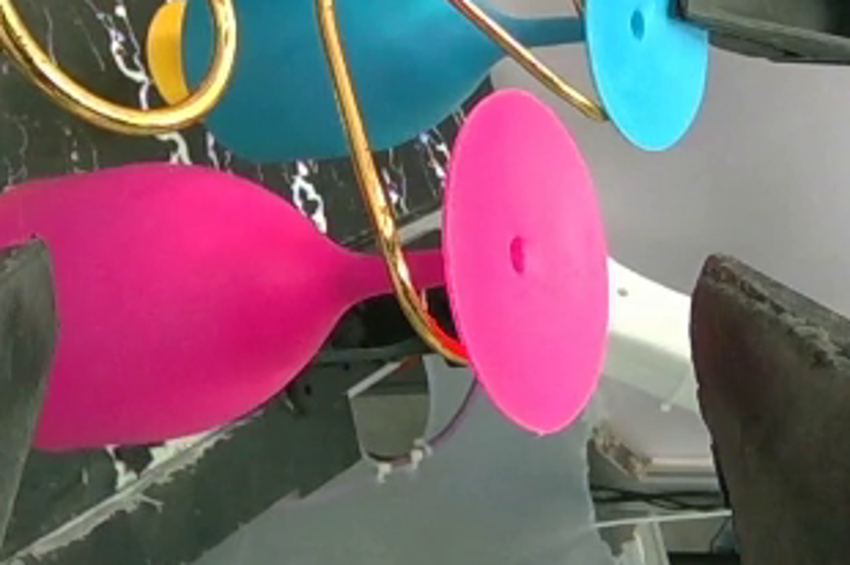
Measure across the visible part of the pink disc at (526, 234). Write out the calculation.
True span ≈ 7.3 cm
Edges: (526, 94), (526, 429)
Span in the image = 429 - 94 = 335 px
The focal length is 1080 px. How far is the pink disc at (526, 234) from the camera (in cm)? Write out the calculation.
Depth = focal length * true span / span in the image = 1080 * 7.3 / 335 = 23.5 cm
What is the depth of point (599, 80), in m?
0.30
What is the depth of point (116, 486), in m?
0.55
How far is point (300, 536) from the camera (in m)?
0.64
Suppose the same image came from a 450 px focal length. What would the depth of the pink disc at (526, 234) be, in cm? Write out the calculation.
Depth = focal length * true span / span in the image = 450 * 7.3 / 335 = 9.8 cm
